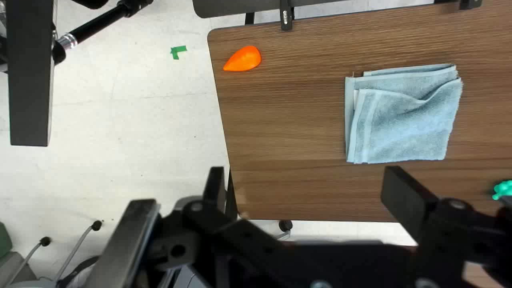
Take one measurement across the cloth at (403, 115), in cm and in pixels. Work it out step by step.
Actual size ≈ 18.2 cm
Edges: (401, 68), (406, 160)
Apparent size = sqrt((406 - 401)^2 + (160 - 68)^2) = 92 px
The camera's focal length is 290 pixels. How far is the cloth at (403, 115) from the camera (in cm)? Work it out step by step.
Depth = focal length * actual size / apparent size = 290 * 18.2 / 92 = 57.4 cm
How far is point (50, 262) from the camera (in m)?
2.315
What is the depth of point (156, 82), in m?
1.421
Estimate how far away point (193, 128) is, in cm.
152.0
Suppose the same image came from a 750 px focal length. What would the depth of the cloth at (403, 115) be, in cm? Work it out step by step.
Depth = focal length * actual size / apparent size = 750 * 18.2 / 92 = 148.4 cm
